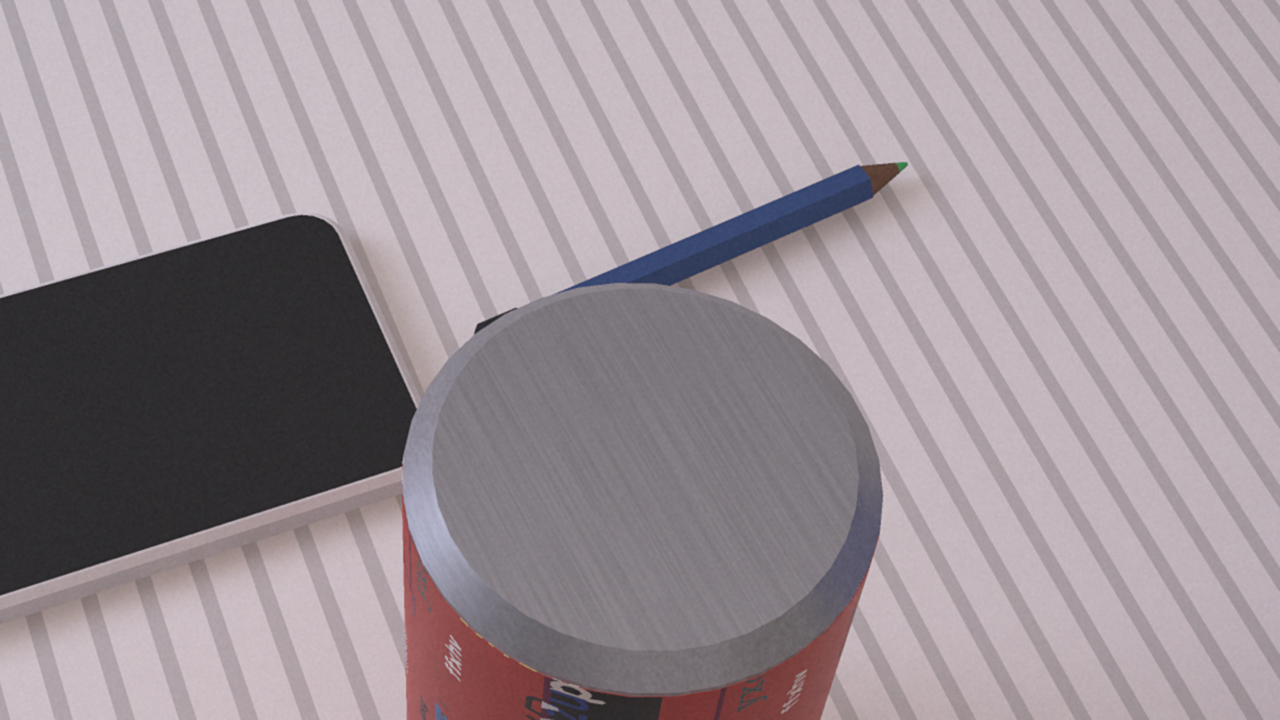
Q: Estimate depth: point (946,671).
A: 0.422 metres
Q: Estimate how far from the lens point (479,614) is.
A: 0.287 metres
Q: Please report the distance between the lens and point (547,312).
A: 0.312 metres
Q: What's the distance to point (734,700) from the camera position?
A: 0.291 metres
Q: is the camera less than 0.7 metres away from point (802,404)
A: yep
